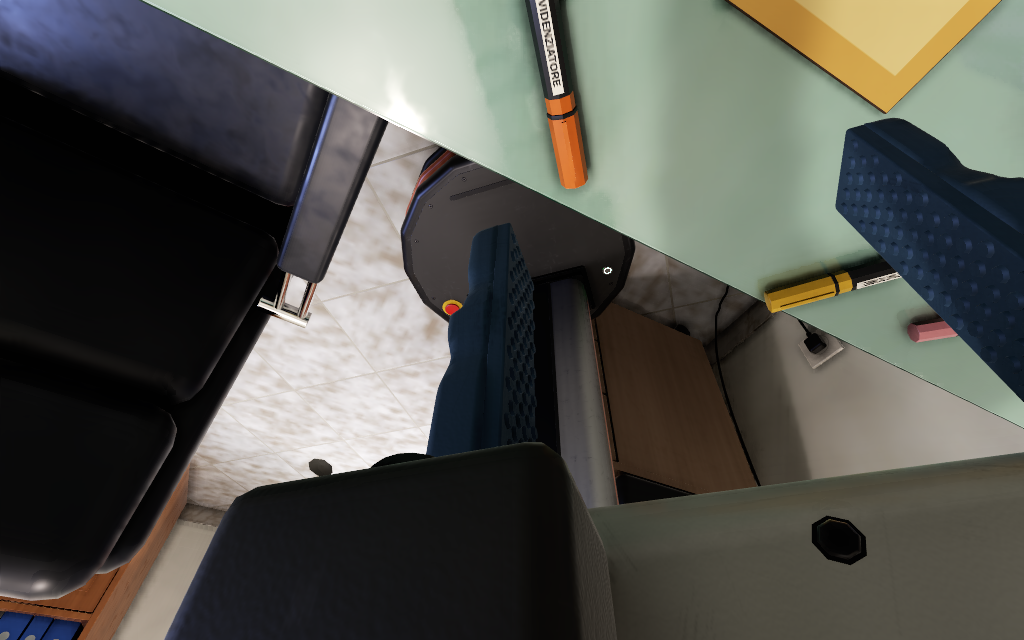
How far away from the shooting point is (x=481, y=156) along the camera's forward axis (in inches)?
11.75

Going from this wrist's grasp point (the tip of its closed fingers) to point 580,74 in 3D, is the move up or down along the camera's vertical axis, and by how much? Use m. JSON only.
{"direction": "up", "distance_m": 0.118}

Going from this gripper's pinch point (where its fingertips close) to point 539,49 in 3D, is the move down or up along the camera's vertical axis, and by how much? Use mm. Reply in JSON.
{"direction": "up", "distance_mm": 120}

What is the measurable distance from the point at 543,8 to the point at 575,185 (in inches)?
3.75

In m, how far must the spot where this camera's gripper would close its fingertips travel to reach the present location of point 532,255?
0.869

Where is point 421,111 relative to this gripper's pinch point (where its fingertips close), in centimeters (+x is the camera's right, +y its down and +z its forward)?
(-5.7, -10.4, 14.5)

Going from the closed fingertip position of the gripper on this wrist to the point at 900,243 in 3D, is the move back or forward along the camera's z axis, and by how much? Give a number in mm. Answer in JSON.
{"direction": "back", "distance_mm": 36}

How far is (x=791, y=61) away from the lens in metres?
0.258

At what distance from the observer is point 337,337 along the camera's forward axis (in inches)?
59.71

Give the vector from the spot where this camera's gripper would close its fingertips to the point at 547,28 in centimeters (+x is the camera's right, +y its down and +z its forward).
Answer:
(1.4, -12.6, 10.1)

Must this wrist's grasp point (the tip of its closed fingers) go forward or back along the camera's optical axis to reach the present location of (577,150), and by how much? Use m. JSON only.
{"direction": "forward", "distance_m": 0.144}

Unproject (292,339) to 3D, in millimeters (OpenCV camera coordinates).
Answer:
(-707, 63, 1527)

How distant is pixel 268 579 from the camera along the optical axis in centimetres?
3.5

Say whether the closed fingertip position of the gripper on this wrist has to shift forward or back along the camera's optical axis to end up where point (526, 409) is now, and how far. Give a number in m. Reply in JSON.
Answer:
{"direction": "back", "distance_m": 0.036}

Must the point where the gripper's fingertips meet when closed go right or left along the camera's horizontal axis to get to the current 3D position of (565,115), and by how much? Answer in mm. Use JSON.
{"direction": "right", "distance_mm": 26}

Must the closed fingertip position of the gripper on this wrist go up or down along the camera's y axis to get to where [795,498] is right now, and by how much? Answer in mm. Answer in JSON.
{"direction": "down", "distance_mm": 37}

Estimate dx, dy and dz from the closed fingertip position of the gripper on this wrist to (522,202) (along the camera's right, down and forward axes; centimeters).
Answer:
(1.7, -20.7, 77.8)

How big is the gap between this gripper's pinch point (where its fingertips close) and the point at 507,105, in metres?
0.177

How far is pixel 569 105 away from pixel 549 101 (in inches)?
0.45
